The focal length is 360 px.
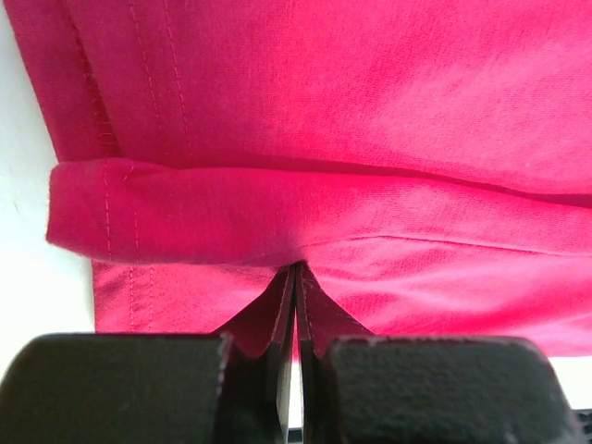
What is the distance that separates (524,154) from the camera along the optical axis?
0.429 ft

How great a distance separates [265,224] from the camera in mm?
122

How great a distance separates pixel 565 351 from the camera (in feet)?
0.69

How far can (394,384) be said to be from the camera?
36 mm

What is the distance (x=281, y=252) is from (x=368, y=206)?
0.03m

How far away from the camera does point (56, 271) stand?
5.48 inches

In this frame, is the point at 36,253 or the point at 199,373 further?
the point at 36,253

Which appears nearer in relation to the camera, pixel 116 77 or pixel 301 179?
pixel 116 77

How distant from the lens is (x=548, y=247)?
0.14 m

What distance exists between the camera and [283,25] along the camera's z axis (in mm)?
99

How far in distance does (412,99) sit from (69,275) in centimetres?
13.6

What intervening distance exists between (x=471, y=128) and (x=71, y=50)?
117 mm

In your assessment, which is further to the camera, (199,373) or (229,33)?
(229,33)

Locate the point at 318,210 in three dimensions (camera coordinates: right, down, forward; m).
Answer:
(0.006, -0.005, 0.123)

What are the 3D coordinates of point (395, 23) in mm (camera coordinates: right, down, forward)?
(26, -54, 101)

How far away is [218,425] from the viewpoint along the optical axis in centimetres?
3.4

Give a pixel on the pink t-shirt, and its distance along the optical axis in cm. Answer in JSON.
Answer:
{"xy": [324, 111], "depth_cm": 11.3}
